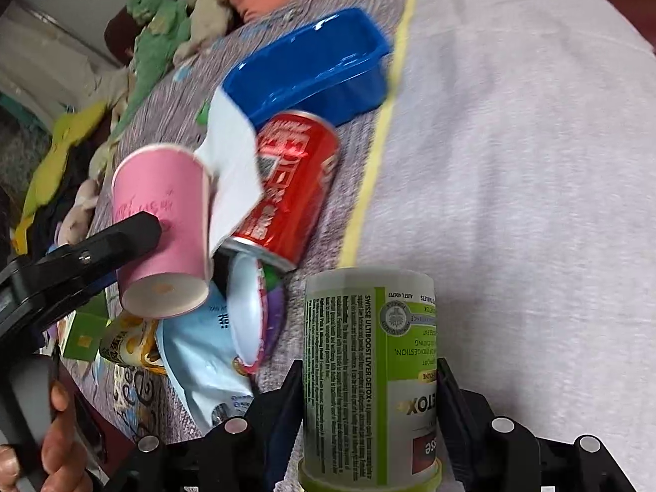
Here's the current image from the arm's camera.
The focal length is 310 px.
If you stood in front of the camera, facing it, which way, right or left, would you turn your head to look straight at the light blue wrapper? right
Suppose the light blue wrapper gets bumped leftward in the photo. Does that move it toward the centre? no
